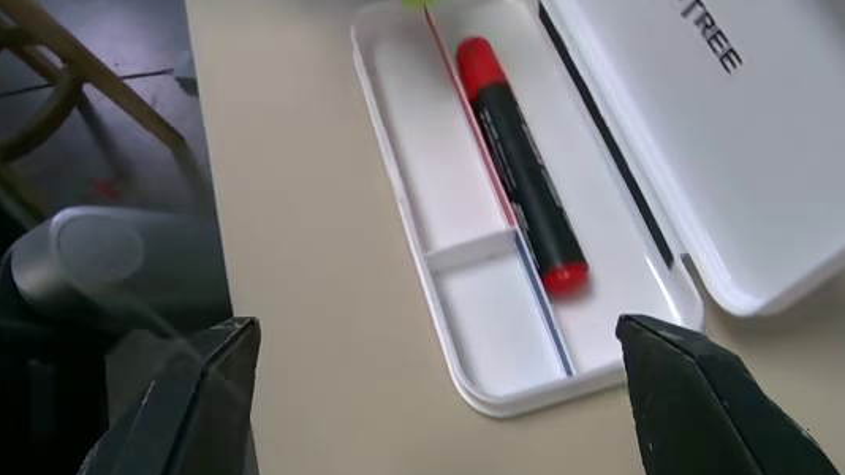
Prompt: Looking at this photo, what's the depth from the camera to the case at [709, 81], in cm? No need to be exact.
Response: 20 centimetres

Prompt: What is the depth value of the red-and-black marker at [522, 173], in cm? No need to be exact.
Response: 23 centimetres

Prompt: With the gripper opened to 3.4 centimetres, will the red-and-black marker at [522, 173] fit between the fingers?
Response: Yes

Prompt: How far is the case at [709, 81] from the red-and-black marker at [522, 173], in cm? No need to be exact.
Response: 7 centimetres

